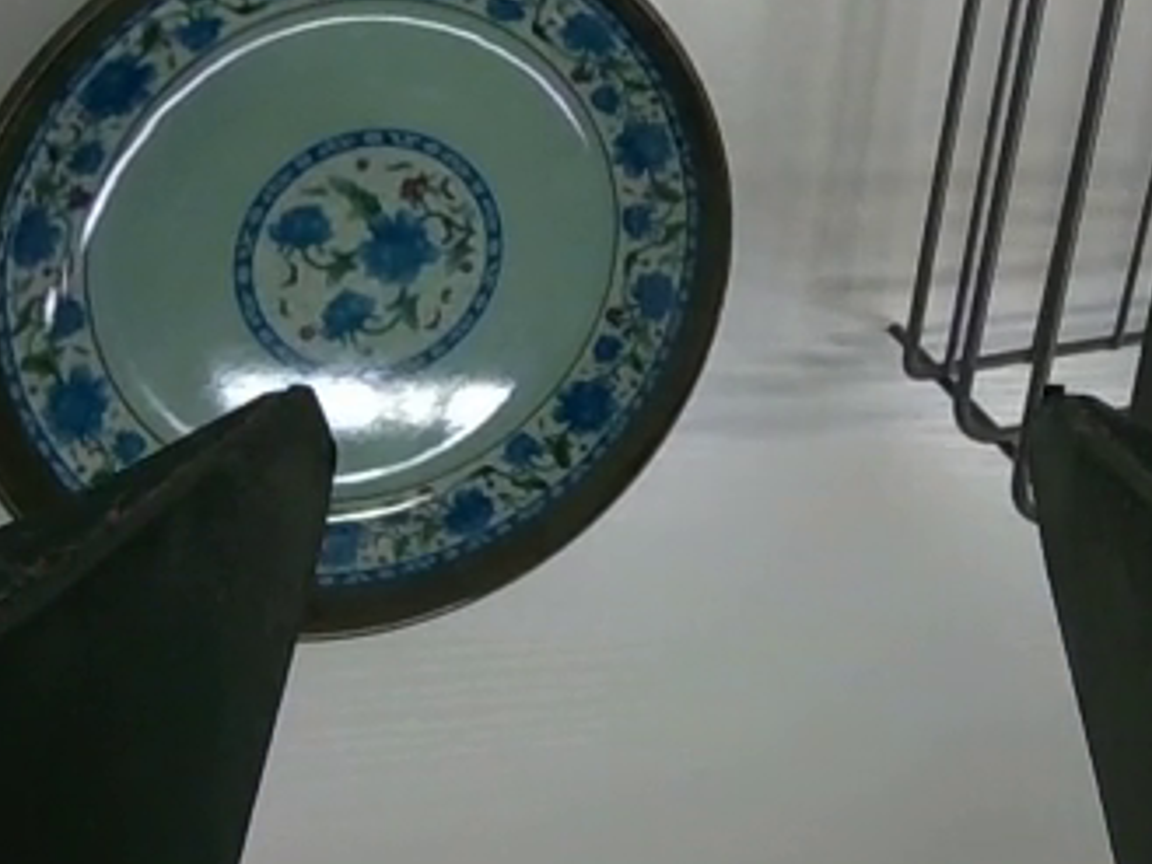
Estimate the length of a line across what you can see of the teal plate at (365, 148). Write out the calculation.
Real size: about 14.9 cm
Opposite edges: (4, 103), (686, 387)
Apparent size = sqrt((686 - 4)^2 + (387 - 103)^2) = 739 px
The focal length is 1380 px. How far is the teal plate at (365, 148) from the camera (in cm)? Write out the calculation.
Depth = focal length * real size / apparent size = 1380 * 14.9 / 739 = 27.8 cm
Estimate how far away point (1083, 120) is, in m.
0.329
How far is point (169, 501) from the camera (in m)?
0.111
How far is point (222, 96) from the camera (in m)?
0.246
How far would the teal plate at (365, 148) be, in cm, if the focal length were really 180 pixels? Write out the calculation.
Depth = focal length * real size / apparent size = 180 * 14.9 / 739 = 3.6 cm
